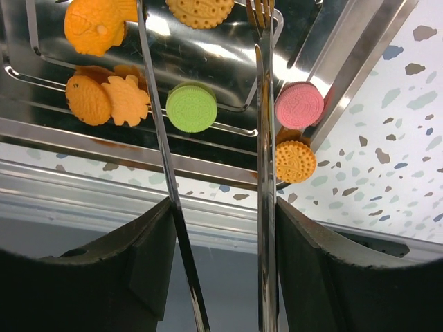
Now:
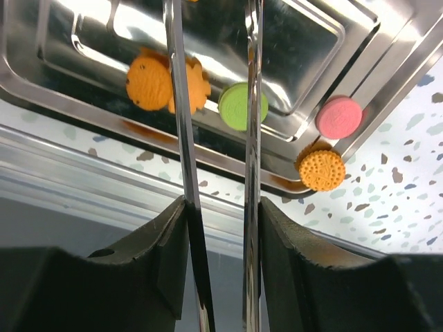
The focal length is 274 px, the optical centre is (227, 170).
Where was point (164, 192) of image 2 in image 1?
[139, 197]
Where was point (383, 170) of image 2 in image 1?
[364, 152]
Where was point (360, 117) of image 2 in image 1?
[322, 102]
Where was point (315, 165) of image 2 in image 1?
[282, 157]
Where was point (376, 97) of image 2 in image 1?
[337, 78]
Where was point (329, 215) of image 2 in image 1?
[315, 202]
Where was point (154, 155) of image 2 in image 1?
[118, 165]
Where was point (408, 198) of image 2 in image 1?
[400, 177]
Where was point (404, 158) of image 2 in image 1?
[387, 138]
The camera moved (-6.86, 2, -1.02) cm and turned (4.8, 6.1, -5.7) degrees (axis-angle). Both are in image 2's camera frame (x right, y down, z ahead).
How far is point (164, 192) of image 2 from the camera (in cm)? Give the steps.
In image 1: (139, 197)
Lens distortion: small
Corrected for the turn = (139, 197) rotated by (-4.8, -6.1, 5.7) degrees = (101, 211)
Parallax in x = 101 − 164 = -63 px
Pixels from centre = 101 − 227 = -126 px
Depth = (focal length × move right − pixels from centre × move ahead) / parallax = (274 × (-6.86) − (-126) × (-1.02)) / (-63) = (-1879.64 − 128.52) / (-63) = -2008.16 / (-63) = 31.9 cm
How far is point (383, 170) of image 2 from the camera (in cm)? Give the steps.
In image 1: (364, 152)
Lens distortion: small
Corrected for the turn = (364, 152) rotated by (-4.8, -6.1, 5.7) degrees = (329, 187)
Parallax in x = 329 − 383 = -54 px
Pixels from centre = 329 − 227 = 102 px
Depth = (focal length × move right − pixels from centre × move ahead) / parallax = (274 × (-6.86) − 102 × (-1.02)) / (-54) = (-1879.64 − (-104.04)) / (-54) = -1775.6 / (-54) = 32.9 cm
